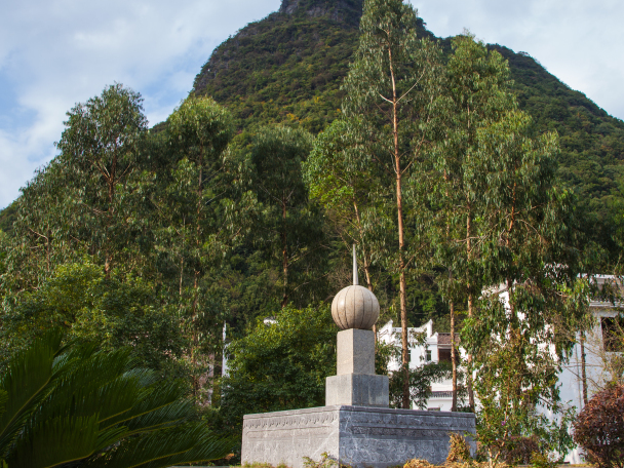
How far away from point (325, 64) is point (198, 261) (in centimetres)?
3285

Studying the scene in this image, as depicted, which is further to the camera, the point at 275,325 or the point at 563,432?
the point at 275,325

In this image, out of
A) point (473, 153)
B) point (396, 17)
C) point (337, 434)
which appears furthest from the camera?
point (396, 17)

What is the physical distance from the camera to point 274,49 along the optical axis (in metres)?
65.6

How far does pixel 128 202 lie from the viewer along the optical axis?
2292cm

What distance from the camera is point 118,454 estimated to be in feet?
11.3

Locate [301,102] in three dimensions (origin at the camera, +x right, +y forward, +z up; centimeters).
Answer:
(-72, 4437, 889)

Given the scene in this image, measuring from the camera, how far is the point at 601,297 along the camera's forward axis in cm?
2018

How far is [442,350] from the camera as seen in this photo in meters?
37.0

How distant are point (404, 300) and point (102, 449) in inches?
723

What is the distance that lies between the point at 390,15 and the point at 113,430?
22080 mm

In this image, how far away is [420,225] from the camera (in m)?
21.1

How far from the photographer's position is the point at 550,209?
18209 mm

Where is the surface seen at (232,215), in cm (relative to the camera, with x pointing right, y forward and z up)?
(-285, 2367, 69)

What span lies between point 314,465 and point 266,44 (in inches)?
2475

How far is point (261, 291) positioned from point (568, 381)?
40.8ft

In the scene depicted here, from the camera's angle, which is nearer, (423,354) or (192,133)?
(192,133)

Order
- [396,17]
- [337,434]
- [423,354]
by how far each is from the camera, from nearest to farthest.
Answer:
[337,434], [396,17], [423,354]

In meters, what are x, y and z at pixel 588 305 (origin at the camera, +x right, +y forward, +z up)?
(7.29, 17.37, -1.88)

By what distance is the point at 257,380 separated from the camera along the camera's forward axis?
64.5ft

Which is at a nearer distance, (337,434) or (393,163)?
(337,434)

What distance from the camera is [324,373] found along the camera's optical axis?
1892cm

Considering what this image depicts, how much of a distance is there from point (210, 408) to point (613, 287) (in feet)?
40.4
